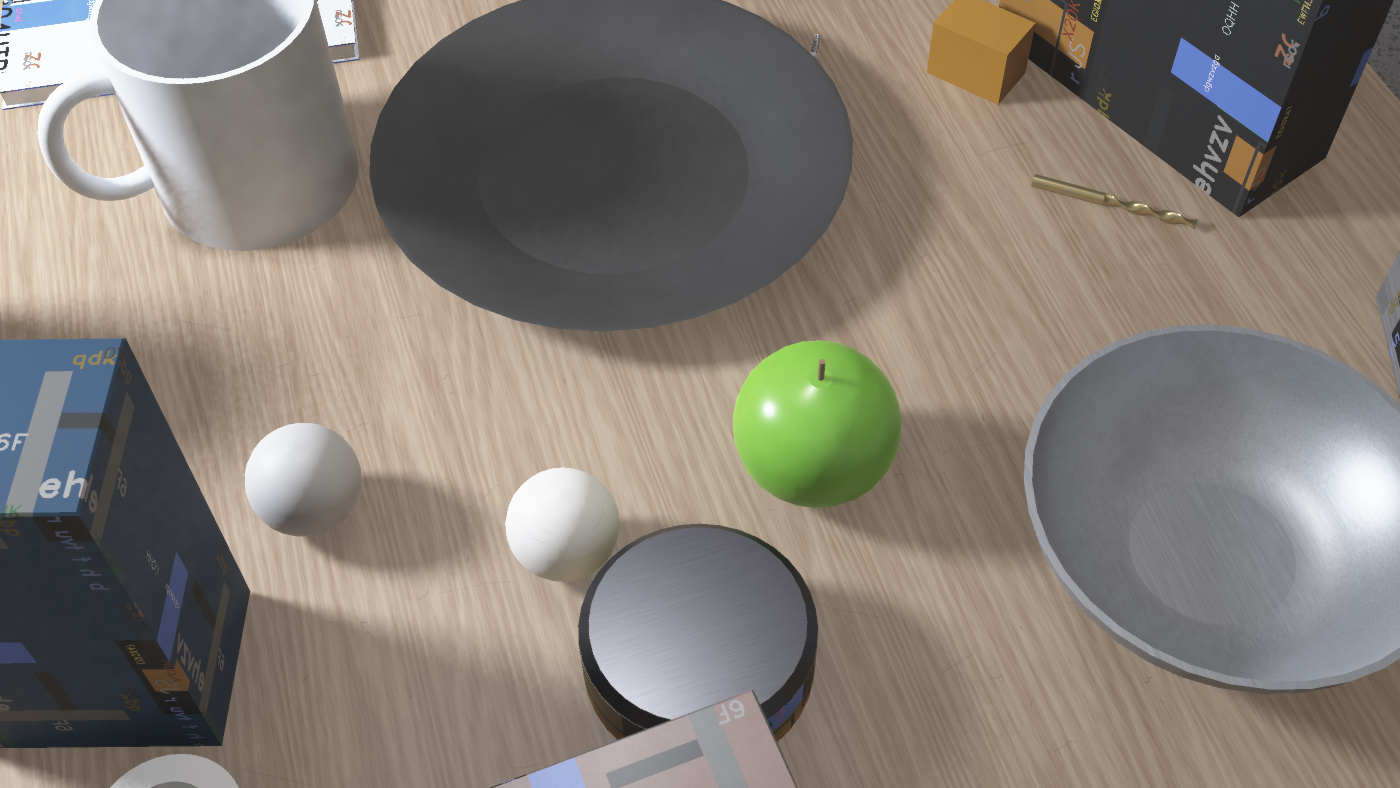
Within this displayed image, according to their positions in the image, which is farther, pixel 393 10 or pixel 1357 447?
pixel 393 10

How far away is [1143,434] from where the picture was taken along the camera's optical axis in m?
0.631

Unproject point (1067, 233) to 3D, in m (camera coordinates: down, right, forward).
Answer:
(-0.072, 0.164, 0.711)

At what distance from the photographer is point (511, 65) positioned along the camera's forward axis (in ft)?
2.505

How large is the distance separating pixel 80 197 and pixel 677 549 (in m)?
0.350

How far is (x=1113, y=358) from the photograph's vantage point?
61.7 cm

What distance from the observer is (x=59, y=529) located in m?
0.450

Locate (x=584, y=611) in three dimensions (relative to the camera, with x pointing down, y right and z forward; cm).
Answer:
(7.7, -4.1, 56.5)

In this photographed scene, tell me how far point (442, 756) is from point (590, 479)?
0.113 m

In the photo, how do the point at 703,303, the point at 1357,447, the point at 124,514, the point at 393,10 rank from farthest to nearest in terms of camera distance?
the point at 393,10 > the point at 703,303 > the point at 1357,447 > the point at 124,514

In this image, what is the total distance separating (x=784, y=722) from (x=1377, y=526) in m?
0.238

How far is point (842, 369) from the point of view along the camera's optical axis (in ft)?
1.949

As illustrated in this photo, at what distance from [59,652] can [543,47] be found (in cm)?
38.3

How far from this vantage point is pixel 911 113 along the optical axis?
757mm

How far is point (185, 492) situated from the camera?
53.4 centimetres

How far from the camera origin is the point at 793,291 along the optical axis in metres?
0.693

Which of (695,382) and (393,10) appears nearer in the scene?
(695,382)
